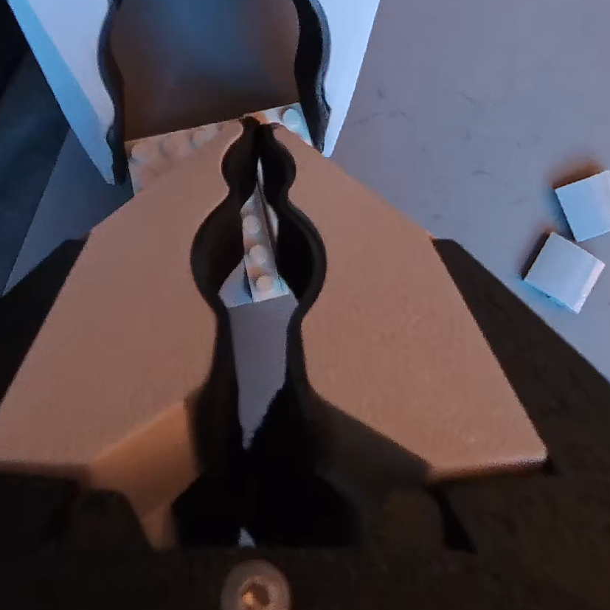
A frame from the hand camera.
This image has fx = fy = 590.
**Camera distance of the plate at <259, 248>? Answer in inches. Leave out the unit.**
6.2

**Which has more distance from the camera: the spot at pixel <417, 148> or the spot at pixel <434, 437>?**
spot at pixel <417, 148>

**Which is closer to the camera if you compare the spot at pixel <175, 99> and the spot at pixel <78, 405>?**
spot at pixel <78, 405>

**Am I right that the spot at pixel <229, 47> is closer to the camera than the spot at pixel <430, 425>, or not? Return a boolean.**
False

**What's the distance from my viewpoint to the spot at pixel <601, 574>? Answer in inches. Leave out the unit.**
2.5

**The spot at pixel <430, 425> from the plate at <259, 248>, distance? Answer in inches. Leave out the unit.**
3.7

**dist the spot at pixel <417, 148> to the spot at pixel <229, 47>? Answer in inches. Leave out the unit.**
2.4

